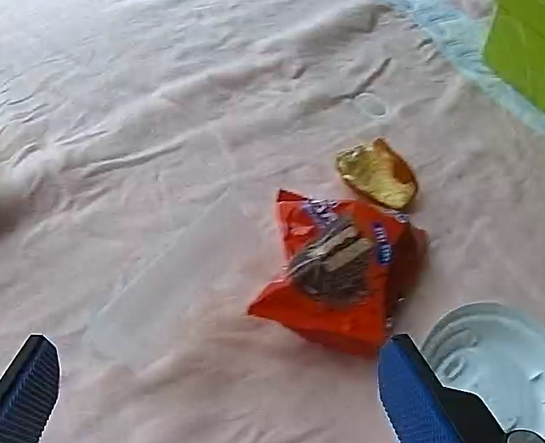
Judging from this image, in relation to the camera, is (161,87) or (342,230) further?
(161,87)

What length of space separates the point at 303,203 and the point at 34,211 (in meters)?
0.144

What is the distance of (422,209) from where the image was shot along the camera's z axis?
29.7cm

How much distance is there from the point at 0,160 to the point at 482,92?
0.356 m

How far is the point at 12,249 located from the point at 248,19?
0.875ft

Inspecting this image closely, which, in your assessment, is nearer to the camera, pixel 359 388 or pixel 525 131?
pixel 359 388

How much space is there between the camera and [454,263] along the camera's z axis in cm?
27.6

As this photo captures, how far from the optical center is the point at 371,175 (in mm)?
286

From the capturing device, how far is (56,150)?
0.284 m

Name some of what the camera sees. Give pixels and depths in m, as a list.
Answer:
- pink blanket [181,56]: 0.358 m

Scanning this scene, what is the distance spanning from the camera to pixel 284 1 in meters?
0.428

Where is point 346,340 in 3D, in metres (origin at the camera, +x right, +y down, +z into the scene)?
(0.033, 0.051, 0.219)

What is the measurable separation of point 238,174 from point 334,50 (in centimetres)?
15.6

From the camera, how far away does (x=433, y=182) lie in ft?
1.025

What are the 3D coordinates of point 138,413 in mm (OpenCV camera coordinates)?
(-55, 82, 204)

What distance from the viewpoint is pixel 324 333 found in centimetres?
21.8

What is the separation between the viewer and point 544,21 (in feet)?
1.112

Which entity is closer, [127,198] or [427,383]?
[427,383]
